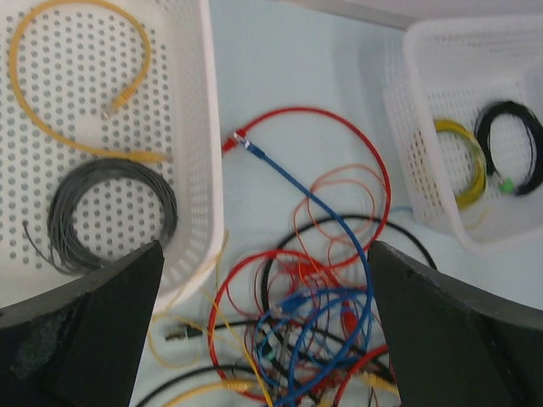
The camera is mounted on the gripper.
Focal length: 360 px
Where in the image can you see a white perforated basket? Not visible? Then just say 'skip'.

(209, 124)

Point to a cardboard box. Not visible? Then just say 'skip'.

skip

